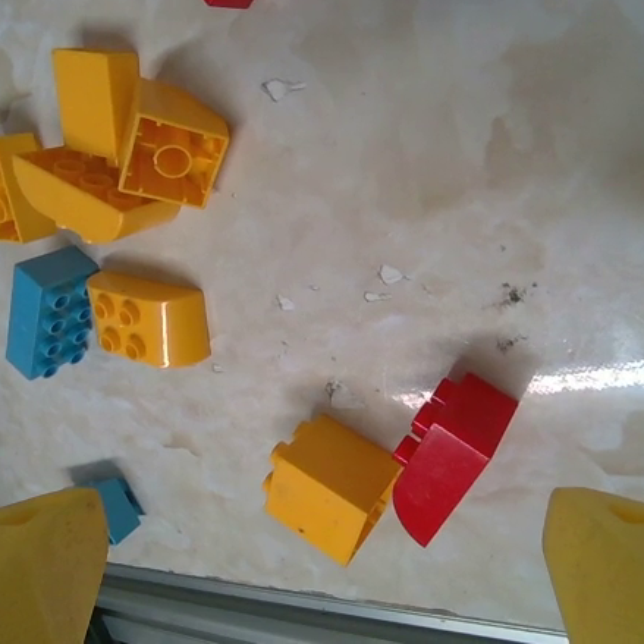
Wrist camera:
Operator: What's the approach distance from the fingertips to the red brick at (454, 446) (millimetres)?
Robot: 63 mm.
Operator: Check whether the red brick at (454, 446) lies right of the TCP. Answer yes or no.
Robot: Yes.
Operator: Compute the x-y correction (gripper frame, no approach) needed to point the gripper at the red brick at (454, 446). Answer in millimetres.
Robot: 38 mm to the right, 39 mm down.
